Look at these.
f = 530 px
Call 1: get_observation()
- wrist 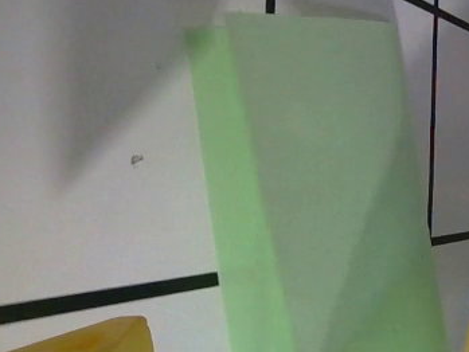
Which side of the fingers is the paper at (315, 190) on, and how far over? right by 0.3 centimeters
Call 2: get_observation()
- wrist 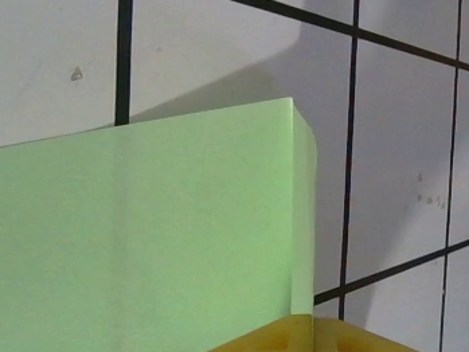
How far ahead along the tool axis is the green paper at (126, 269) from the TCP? 3.2 centimeters
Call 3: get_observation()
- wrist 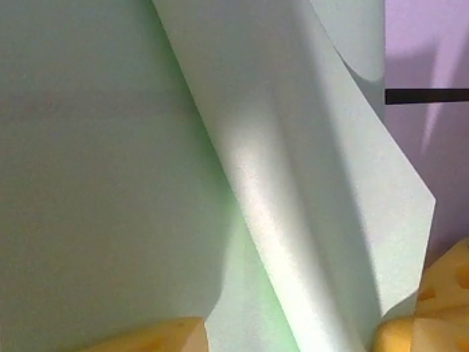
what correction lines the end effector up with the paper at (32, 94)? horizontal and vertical left by 3.8 centimeters and up by 4.7 centimeters
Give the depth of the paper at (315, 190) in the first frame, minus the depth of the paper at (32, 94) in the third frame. 7.9 centimeters
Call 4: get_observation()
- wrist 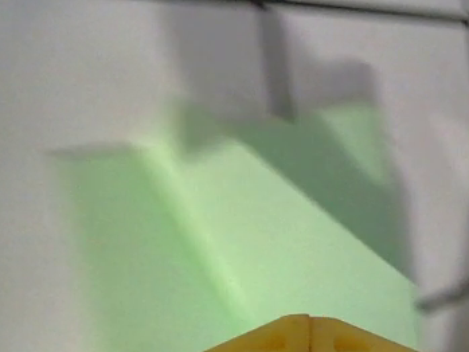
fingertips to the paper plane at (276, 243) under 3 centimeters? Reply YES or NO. NO
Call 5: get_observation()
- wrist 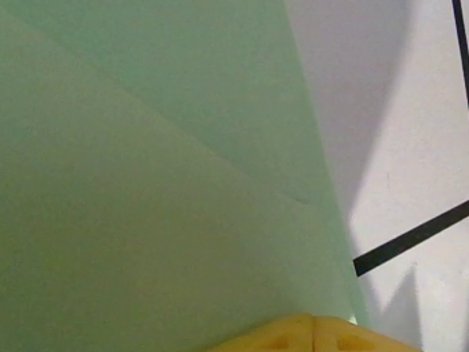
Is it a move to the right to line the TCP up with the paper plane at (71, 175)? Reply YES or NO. NO
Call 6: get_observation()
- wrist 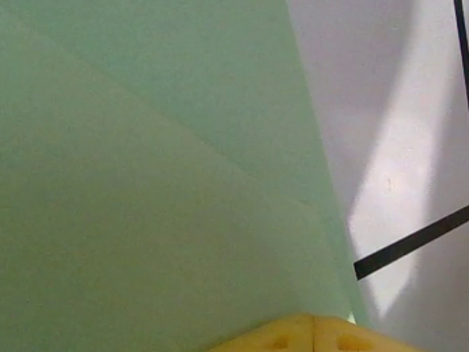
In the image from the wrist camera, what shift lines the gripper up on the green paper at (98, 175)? left by 3.0 centimeters and up by 3.6 centimeters
